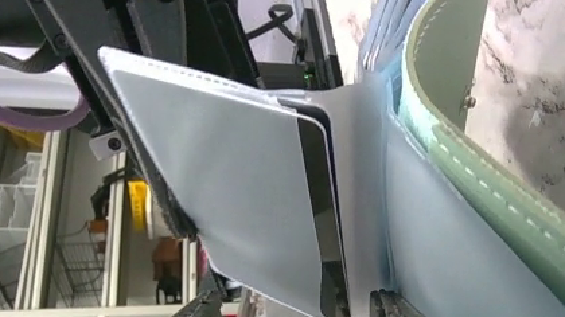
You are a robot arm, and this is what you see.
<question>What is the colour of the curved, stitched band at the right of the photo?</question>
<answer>The curved, stitched band is pale green.</answer>
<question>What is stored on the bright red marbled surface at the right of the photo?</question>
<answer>The marbled surface is whitish, not red.</answer>
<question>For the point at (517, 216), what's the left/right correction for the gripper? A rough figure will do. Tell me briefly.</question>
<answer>About 5 cm to the right.</answer>
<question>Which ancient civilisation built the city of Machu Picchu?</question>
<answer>The Inca civilisation</answer>
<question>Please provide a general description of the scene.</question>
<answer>A pale, flat item with stitched edges is seen close up beside dark mechanical parts, next to a curved, stitched item. A white marbled surface lies to the right, and shelving holding various items is visible in the background at the left.</answer>
